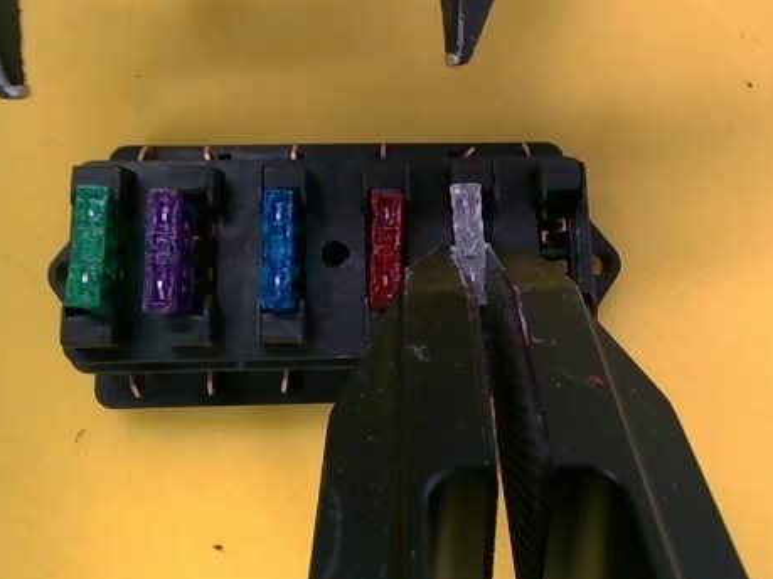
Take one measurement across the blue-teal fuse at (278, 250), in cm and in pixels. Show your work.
Real size: about 2.1 cm
Opposite edges: (278, 189), (278, 310)
Size in pixels = 310 - 189 = 121 px
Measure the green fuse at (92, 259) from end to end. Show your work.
Real size: about 2.1 cm
Opposite edges: (87, 309), (100, 187)
Size in pixels = sqrt((100 - 87)^2 + (309 - 187)^2) = 123 px
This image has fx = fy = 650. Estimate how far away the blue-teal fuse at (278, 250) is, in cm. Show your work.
Depth = focal length * real size / size in pixels = 650 * 2.1 / 121 = 11.3 cm
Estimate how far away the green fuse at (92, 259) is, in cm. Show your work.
Depth = focal length * real size / size in pixels = 650 * 2.1 / 123 = 11.1 cm
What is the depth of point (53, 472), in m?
0.125
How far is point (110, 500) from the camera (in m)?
0.125
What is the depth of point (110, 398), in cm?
12.1
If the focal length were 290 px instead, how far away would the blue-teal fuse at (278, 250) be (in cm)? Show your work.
Depth = focal length * real size / size in pixels = 290 * 2.1 / 121 = 5.0 cm
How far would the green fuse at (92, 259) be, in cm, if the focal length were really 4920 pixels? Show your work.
Depth = focal length * real size / size in pixels = 4920 * 2.1 / 123 = 84.0 cm
